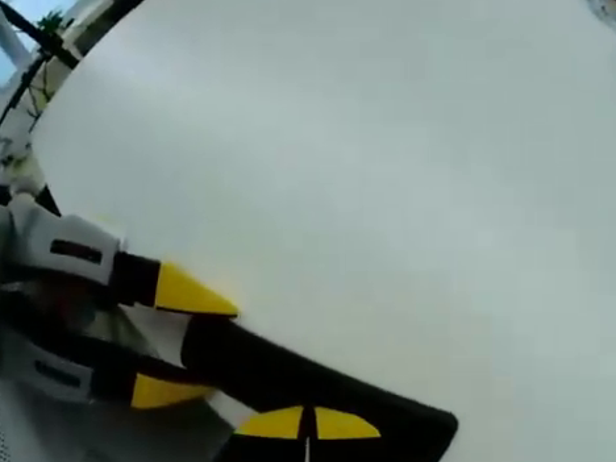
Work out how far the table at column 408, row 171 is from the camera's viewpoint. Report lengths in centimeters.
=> around 15 cm
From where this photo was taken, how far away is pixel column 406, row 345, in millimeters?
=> around 119 mm
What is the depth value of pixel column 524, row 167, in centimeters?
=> around 14 cm
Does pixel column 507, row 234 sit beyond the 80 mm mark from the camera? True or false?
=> true
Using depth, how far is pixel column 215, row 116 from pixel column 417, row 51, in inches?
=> around 7 in
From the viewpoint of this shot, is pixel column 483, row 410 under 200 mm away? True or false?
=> true
